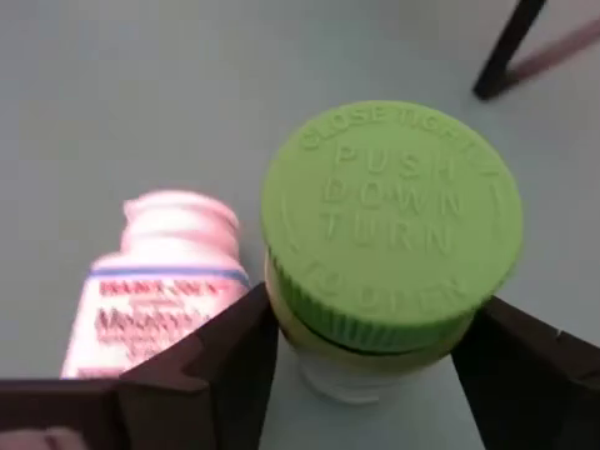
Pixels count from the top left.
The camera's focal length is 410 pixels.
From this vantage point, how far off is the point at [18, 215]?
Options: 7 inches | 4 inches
7 inches
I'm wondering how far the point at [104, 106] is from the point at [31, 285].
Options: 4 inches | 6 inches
4 inches
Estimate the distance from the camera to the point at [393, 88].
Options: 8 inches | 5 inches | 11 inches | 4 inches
8 inches
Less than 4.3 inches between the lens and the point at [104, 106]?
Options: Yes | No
No
